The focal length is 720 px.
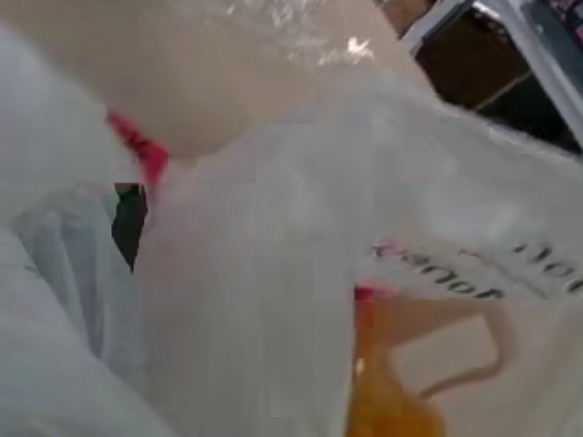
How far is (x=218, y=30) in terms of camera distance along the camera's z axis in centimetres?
38.3

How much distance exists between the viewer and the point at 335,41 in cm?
48.4

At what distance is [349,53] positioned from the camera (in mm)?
493

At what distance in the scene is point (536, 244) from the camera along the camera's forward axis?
195 millimetres

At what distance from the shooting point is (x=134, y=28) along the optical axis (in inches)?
13.21

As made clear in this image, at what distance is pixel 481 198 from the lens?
0.186 meters

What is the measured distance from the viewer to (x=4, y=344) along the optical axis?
90mm
